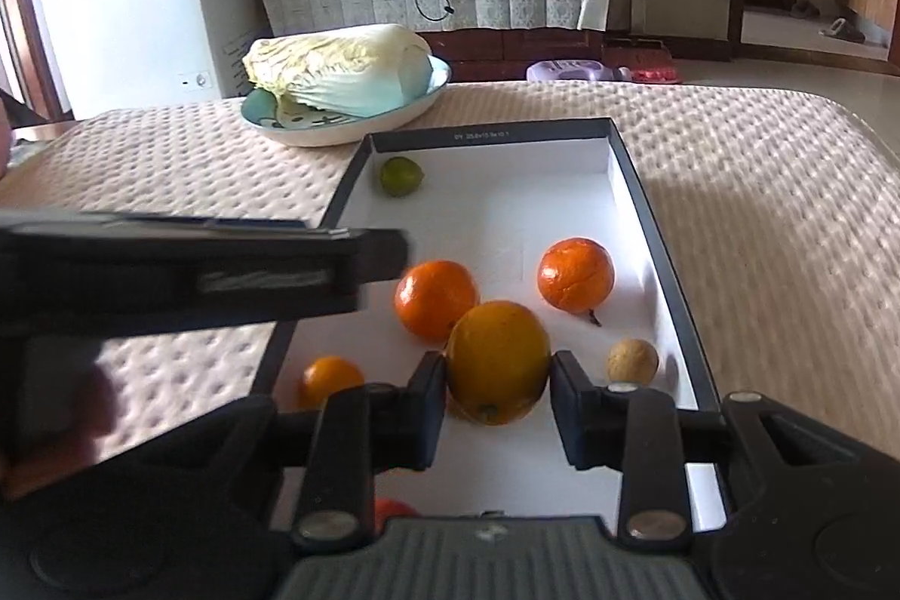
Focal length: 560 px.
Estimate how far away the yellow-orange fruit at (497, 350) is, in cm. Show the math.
Actual size ≈ 3.2 cm
Edge pixels: (492, 300), (505, 424)
Apparent size = sqrt((505 - 492)^2 + (424 - 300)^2) = 125 px
Distance from the camera = focal length * actual size / apparent size = 560 * 3.2 / 125 = 14.3 cm
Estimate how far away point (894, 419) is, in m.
0.200
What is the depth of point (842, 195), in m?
0.359
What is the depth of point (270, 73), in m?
0.505
